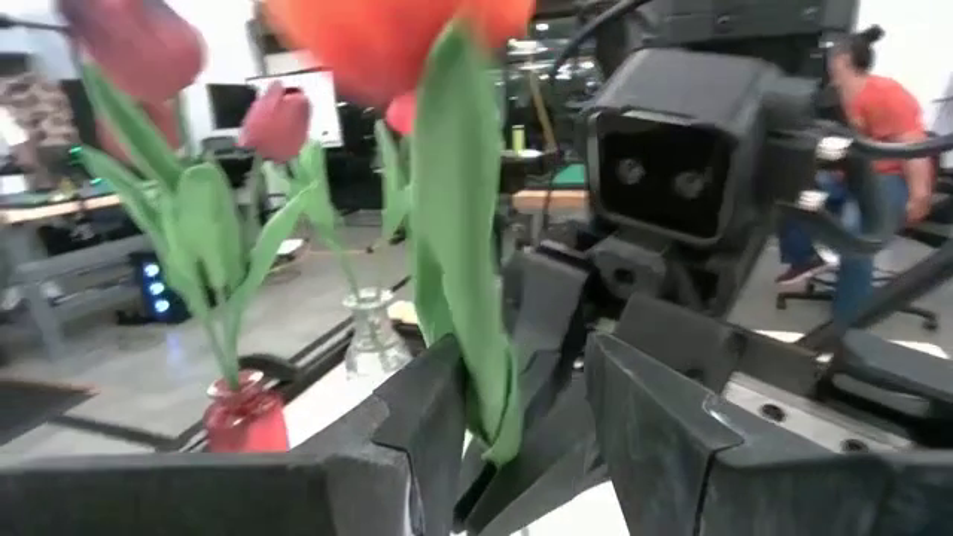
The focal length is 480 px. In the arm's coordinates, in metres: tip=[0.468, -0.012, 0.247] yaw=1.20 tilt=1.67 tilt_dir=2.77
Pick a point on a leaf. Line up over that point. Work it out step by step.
Leaf: at (484, 410)
Where the gripper would land: (528, 466)
Error right in the picture ≈ -0.009 m
Error up in the picture ≈ -0.012 m (as if seen from straight overhead; perspective puts the point's pixel above the landing spot)
Picture right, in the arm's axes = (cos(yaw), sin(yaw)) = (cos(1.20), sin(1.20)) = (0.362, 0.932)
Picture up, in the arm's axes = (-sin(yaw), cos(yaw)) = (-0.932, 0.362)
Move = error right × picture right + error up × picture up = -0.009 × (0.362, 0.932) + (-0.012) × (-0.932, 0.362) = (0.008, -0.013) m
New position = tip + move = (0.468, -0.012) + (0.008, -0.013) = (0.476, -0.025) m
Distance to move = √(0.008² + (-0.013)²) = 0.015 m
Lined up to begin with (within 0.02 m)? 0.015 < 0.02, so yes
